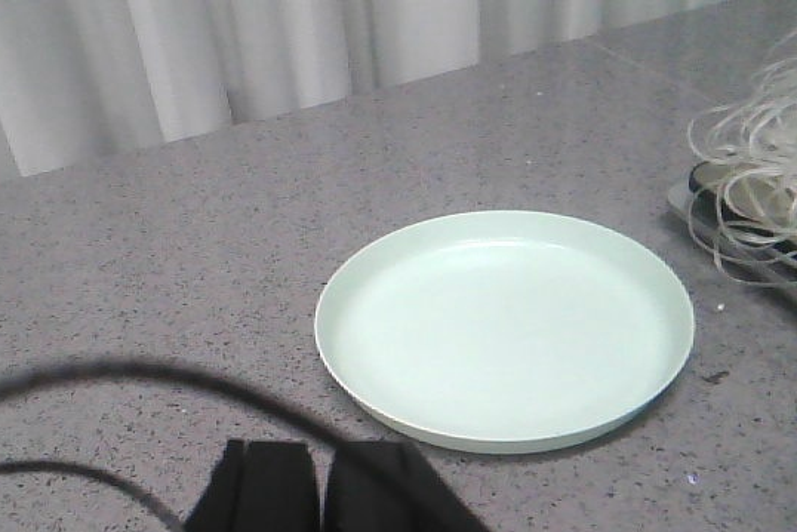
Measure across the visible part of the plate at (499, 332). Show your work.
Actual size ≈ 17.7 cm
Edges: (314, 331), (694, 331)
Size in the image = 694 - 314 = 380 px
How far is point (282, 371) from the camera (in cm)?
38.3
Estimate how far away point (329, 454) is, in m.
0.326
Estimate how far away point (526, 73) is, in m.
0.649
